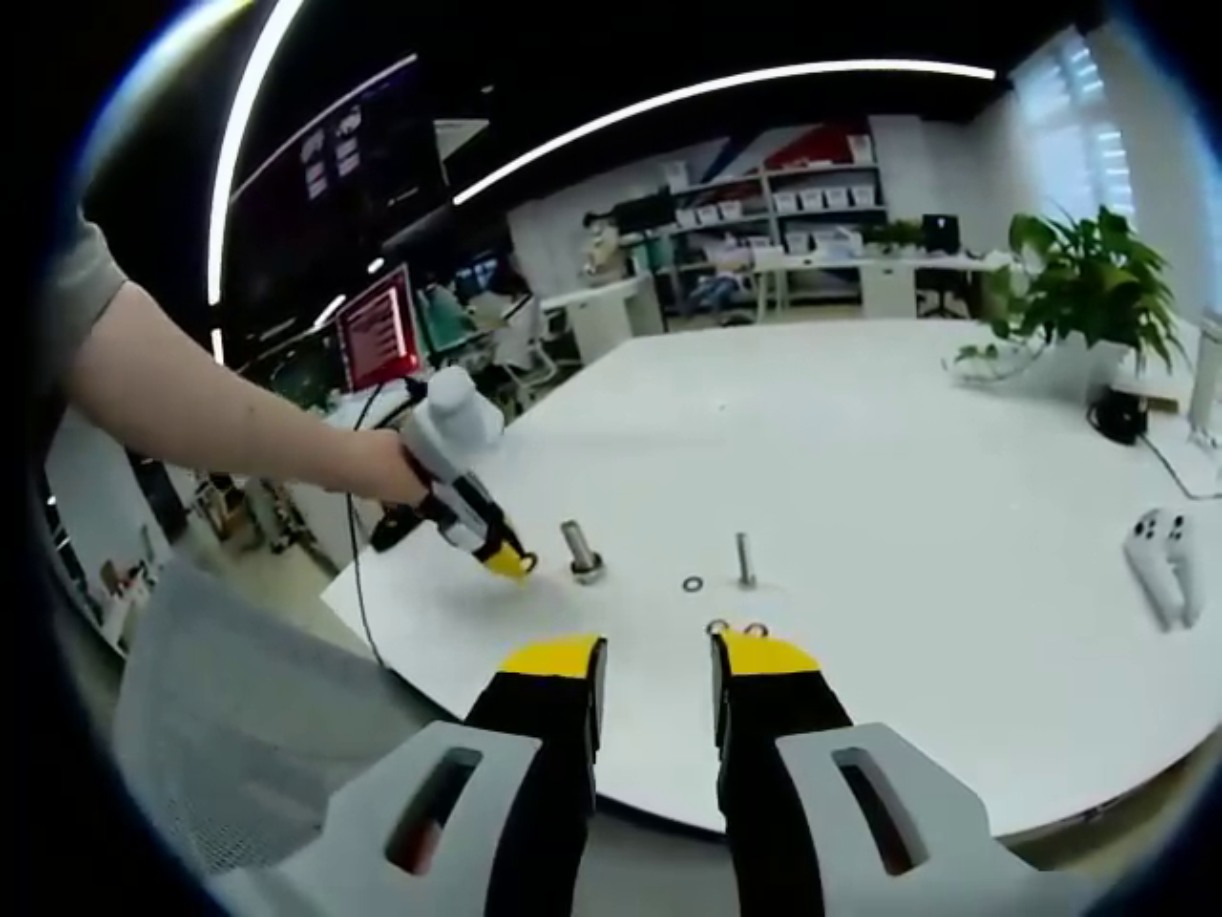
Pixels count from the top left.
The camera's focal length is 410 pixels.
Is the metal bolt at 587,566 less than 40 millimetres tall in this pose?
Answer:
No
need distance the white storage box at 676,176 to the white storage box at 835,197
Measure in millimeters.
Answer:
Around 2221 millimetres
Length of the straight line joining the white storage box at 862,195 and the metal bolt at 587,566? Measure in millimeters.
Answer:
Around 5469 millimetres
